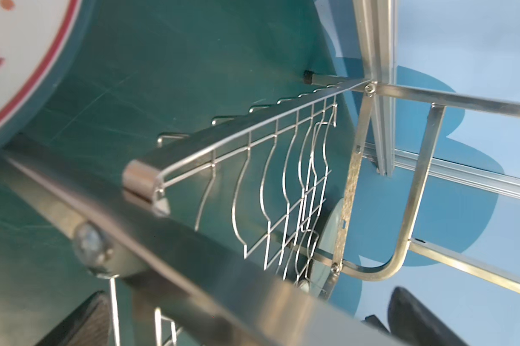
how much to nudge the hand left or right for the steel dish rack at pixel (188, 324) Answer: Left 1.5cm
